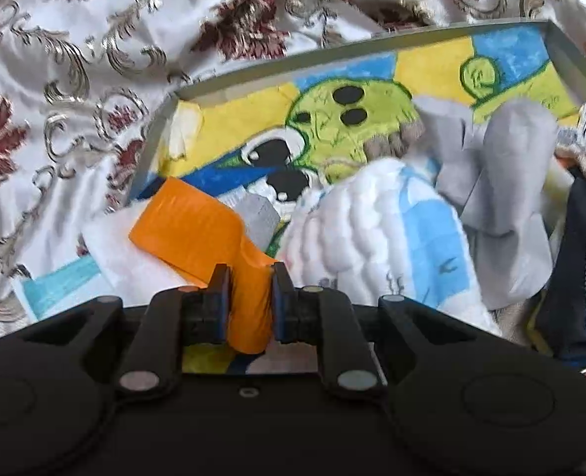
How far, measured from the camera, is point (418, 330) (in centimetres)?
7.5

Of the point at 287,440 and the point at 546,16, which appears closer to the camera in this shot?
the point at 287,440

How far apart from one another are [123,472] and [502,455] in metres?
0.052

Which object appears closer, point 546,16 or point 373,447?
point 373,447

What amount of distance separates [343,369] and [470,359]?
0.025 m

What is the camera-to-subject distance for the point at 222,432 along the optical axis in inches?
1.90

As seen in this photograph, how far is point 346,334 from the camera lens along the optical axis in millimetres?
77

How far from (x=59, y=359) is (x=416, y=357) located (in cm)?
6.5

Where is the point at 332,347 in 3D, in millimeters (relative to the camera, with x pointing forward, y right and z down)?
(71, 8, 22)

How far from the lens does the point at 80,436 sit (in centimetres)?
4.0

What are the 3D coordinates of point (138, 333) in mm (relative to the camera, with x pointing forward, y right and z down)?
(71, -32, 21)

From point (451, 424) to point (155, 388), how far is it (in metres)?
0.047

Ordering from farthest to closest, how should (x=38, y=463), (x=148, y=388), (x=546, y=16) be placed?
(x=546, y=16) > (x=148, y=388) > (x=38, y=463)

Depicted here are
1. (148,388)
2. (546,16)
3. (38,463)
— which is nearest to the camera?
(38,463)

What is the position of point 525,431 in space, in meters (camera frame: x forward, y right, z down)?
(0.044, 0.037, 0.032)

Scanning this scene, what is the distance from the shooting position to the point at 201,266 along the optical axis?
0.142 metres

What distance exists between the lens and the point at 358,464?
0.141 feet

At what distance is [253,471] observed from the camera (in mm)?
42

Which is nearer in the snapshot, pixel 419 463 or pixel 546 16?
pixel 419 463

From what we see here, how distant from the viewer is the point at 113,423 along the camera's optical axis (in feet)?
0.151

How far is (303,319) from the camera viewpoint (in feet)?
0.326
